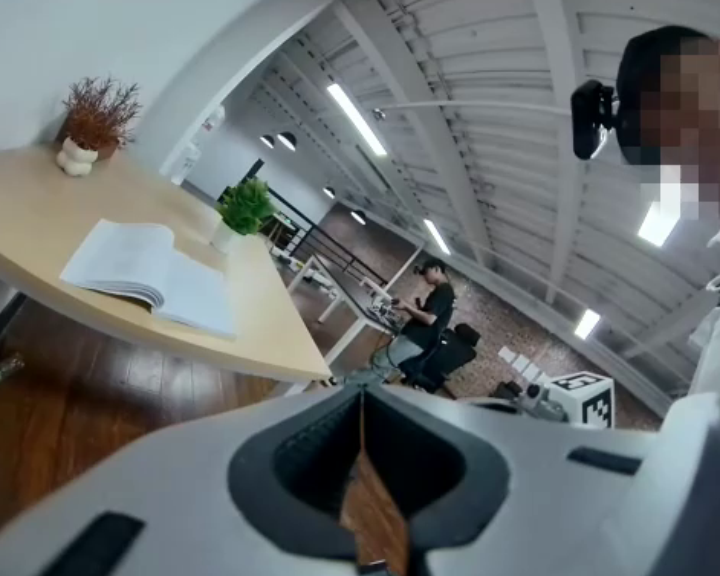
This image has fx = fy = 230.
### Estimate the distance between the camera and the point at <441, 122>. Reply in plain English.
The depth is 220 cm.

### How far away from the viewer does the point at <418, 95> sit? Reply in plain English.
About 190 cm.

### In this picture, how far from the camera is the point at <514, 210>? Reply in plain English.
273 cm or so.

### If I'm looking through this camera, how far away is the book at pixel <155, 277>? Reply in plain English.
Around 33 cm.

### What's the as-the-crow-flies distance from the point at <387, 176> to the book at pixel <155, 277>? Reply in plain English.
About 439 cm, straight-line.

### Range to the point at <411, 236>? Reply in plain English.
Around 472 cm.

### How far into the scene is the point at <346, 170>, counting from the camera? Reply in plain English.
Maybe 456 cm.

